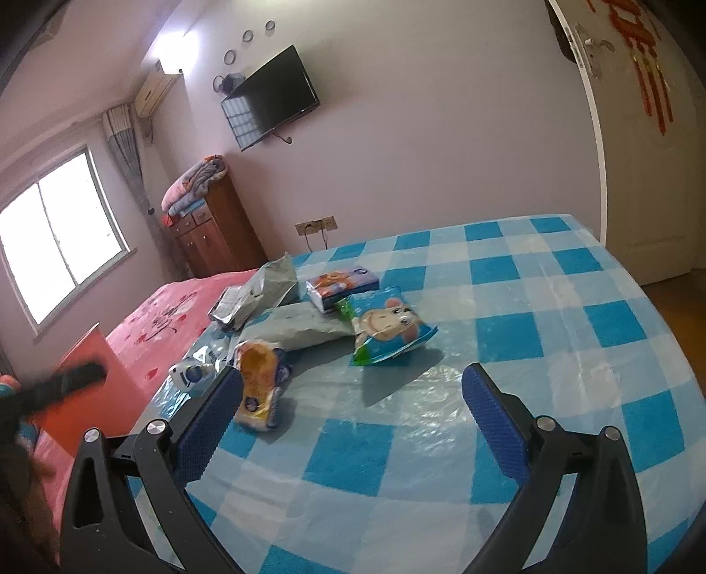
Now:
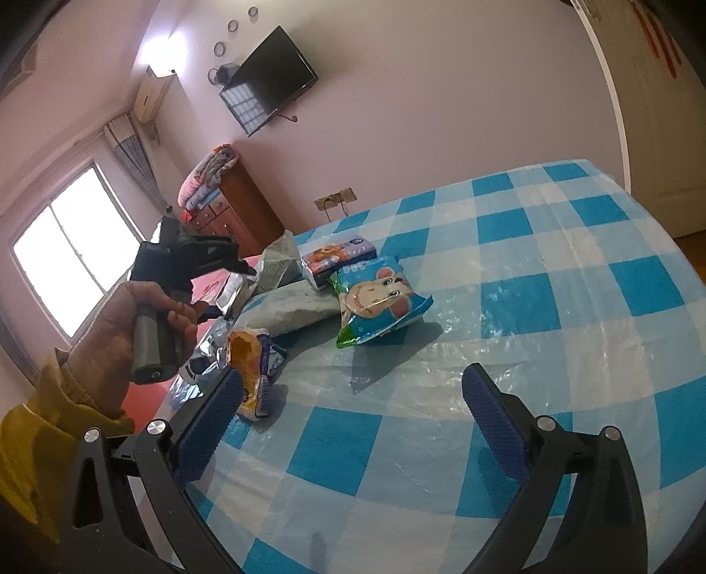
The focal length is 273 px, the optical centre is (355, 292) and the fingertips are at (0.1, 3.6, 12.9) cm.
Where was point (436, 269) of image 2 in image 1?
[434, 303]
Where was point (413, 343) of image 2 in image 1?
[418, 365]
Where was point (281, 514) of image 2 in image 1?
[299, 519]
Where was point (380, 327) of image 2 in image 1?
[392, 349]
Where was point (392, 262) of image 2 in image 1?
[397, 293]
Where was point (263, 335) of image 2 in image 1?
[279, 349]
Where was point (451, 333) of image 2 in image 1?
[451, 357]
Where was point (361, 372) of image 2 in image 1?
[371, 389]
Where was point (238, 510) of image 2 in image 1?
[247, 517]
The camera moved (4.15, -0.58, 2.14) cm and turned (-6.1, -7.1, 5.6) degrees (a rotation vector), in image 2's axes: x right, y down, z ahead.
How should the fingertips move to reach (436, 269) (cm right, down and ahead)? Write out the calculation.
Same point in image 1: (434, 303)
Lens distortion: small
With the camera's turn undone = (434, 303) rotated by (6.1, 7.1, -5.6) degrees = (472, 264)
Shift in x = 472 - 436 = 36 px
Pixels from centre = 472 - 355 = 117 px
Depth = (focal length × move right - pixels from centre × move ahead) / shift = (273 × 4.15 - 117 × 2.14) / 36 = (1132.95 - 250.38) / 36 = 882.57 / 36 = 24.5 cm
Right of the camera ≈ 7.5 cm
Down from the camera ≈ -2.1 cm
From the fingertips = (right, down, depth) - fingertips = (7.5, -2.1, 24.5) - (0.1, 3.6, 12.9) = (7.4, -5.7, 11.6) cm
Is that point where the fingertips would close? no
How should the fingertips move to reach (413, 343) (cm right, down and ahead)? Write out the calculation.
Same point in image 1: (418, 365)
Lens distortion: small
With the camera's turn undone = (418, 365) rotated by (6.1, 7.1, -5.6) degrees = (459, 329)
Shift in x = 459 - 413 = 46 px
Pixels from centre = 459 - 355 = 104 px
Depth = (focal length × move right - pixels from centre × move ahead) / shift = (273 × 4.15 - 104 × 2.14) / 46 = (1132.95 - 222.56) / 46 = 910.39 / 46 = 19.8 cm
Right of the camera ≈ 4.3 cm
Down from the camera ≈ 3.8 cm
From the fingertips = (right, down, depth) - fingertips = (4.3, 3.8, 19.8) - (0.1, 3.6, 12.9) = (4.2, 0.2, 6.9) cm
Is that point where the fingertips would close? no
